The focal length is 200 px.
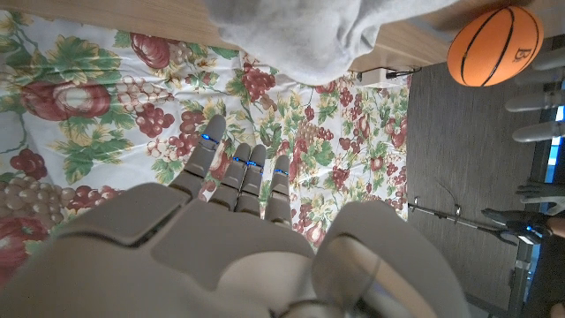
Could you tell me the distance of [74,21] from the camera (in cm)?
29.8

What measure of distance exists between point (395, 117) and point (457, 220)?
1.299 meters

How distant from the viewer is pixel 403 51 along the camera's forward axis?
0.517 metres

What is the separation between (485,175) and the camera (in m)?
1.420

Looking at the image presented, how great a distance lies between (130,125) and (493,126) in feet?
6.647

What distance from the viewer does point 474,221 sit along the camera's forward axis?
1.506 m

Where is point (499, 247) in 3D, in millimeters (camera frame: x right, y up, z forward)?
(1592, -559, 1412)

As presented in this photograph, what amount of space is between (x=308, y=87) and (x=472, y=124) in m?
1.573

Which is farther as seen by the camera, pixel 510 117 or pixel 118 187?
pixel 510 117

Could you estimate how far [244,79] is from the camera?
459mm

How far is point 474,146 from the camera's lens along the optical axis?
143.3cm

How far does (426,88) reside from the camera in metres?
1.562

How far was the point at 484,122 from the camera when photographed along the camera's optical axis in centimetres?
137.7

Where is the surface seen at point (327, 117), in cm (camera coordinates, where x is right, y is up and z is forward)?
(15.9, 14.0, 64.1)

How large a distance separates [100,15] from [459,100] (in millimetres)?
1990

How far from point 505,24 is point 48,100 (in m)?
0.693

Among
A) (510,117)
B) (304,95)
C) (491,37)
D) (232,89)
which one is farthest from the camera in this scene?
(510,117)

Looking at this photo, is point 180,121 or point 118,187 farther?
point 180,121

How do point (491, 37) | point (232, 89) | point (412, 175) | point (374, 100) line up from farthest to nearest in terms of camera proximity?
1. point (412, 175)
2. point (374, 100)
3. point (232, 89)
4. point (491, 37)

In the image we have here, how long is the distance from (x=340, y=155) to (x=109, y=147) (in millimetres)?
623

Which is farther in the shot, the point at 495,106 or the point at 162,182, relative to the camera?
the point at 495,106

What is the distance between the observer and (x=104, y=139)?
0.332 m

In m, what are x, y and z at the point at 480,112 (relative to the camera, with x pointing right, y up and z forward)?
(1.431, 0.336, 1.384)
